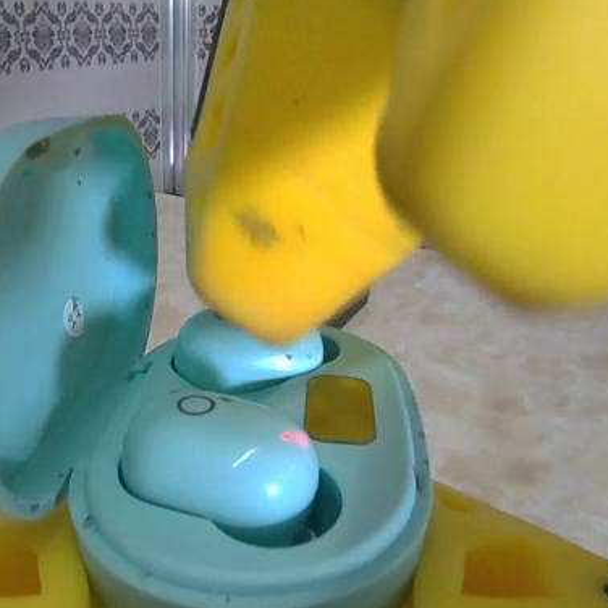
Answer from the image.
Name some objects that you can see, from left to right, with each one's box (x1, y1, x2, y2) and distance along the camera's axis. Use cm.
turquoise wireless earbud: [121, 391, 320, 547], 6.3 cm
turquoise wireless earbud: [173, 310, 325, 393], 8.5 cm

